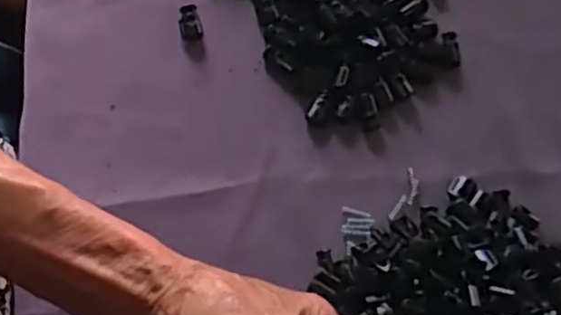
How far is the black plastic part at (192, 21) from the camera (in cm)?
41.8
